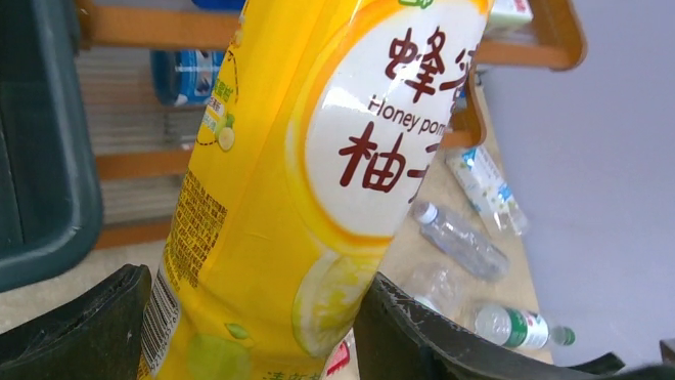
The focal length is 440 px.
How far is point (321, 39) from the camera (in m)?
0.085
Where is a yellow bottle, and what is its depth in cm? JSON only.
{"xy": [356, 38], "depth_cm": 8.4}
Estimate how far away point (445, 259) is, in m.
0.716
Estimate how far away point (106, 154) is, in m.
0.366
